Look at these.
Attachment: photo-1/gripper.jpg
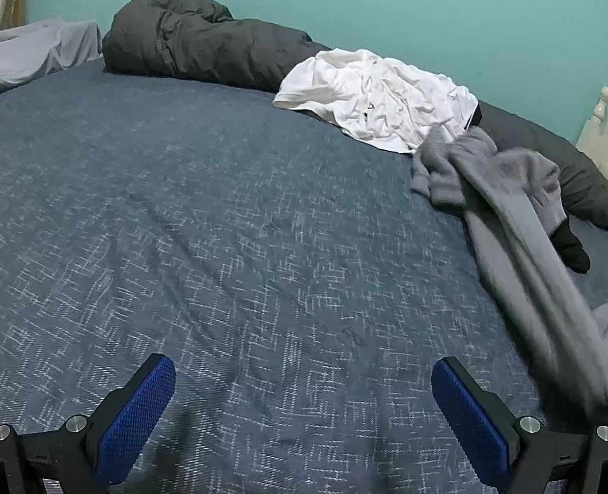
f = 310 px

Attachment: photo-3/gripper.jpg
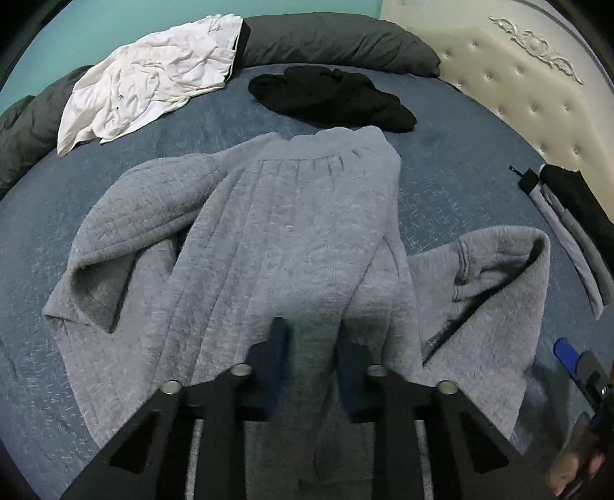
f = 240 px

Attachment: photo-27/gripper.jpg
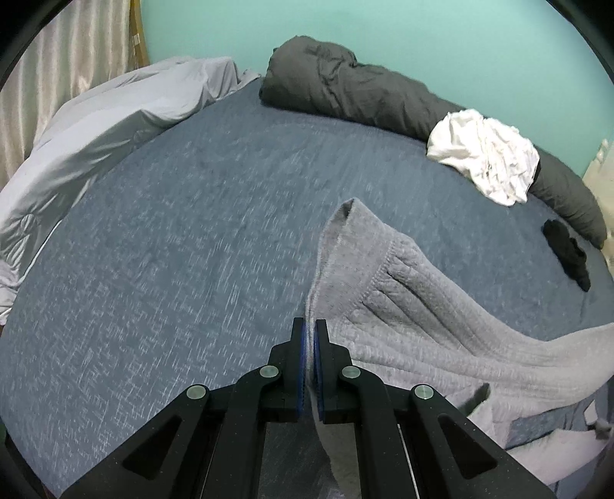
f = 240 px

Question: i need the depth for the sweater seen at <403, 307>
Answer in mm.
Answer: Looks like 191 mm.

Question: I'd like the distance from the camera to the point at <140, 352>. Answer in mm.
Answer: Its depth is about 189 mm.

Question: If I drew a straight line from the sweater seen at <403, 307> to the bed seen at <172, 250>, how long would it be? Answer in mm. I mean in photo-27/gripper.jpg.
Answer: Straight line: 282 mm.

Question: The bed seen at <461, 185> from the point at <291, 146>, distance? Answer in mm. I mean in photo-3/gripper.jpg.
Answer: They're about 268 mm apart.

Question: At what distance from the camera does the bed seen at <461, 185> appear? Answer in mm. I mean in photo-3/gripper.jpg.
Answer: That's 298 mm.

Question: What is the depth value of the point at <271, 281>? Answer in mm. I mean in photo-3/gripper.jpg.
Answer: 139 mm from the camera.

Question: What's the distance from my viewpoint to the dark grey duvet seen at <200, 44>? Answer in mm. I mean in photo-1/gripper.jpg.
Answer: About 614 mm from the camera.

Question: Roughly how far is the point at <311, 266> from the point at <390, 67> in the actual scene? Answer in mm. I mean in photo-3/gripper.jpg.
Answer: About 846 mm.

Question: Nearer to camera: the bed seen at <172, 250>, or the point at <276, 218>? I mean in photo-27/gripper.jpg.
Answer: It's the bed seen at <172, 250>.

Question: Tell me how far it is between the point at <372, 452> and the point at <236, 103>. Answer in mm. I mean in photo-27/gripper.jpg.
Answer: I'd say 883 mm.

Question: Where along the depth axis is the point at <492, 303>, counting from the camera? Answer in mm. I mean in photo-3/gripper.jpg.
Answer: About 133 mm from the camera.

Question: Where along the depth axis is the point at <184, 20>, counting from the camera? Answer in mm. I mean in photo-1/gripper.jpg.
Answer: Approximately 624 mm.

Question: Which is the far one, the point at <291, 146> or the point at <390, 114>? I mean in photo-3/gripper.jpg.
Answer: The point at <390, 114> is more distant.

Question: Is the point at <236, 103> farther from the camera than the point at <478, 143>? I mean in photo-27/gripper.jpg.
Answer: Yes

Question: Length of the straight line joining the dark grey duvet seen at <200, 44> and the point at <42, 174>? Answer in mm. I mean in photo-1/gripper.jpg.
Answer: I get 550 mm.

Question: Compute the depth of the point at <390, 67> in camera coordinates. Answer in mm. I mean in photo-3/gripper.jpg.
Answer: It's roughly 571 mm from the lens.

